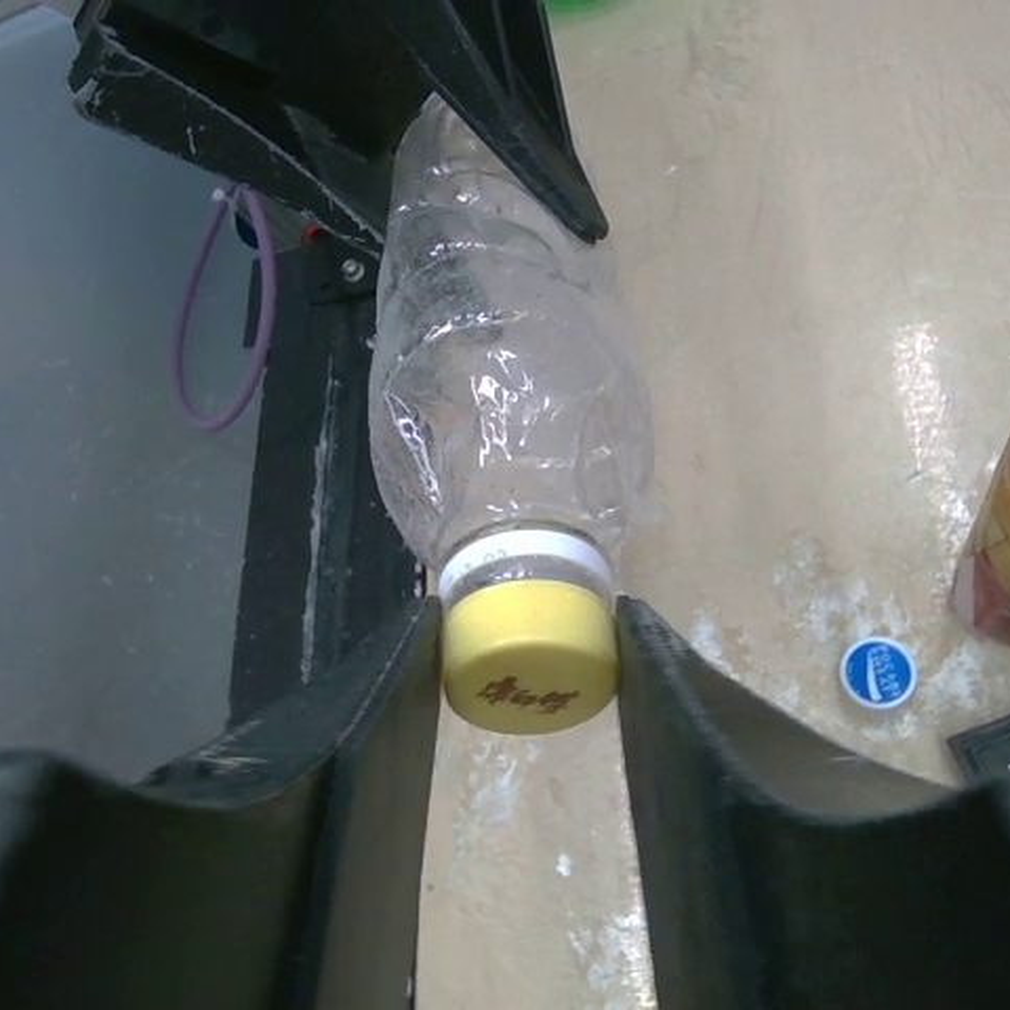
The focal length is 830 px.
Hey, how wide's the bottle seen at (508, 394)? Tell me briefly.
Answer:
Something like 5.7 cm.
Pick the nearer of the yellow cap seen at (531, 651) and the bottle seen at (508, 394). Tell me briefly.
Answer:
The yellow cap sits closer.
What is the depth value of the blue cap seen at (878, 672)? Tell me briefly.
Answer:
About 32.7 cm from the camera.
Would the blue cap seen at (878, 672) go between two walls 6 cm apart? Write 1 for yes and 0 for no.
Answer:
1
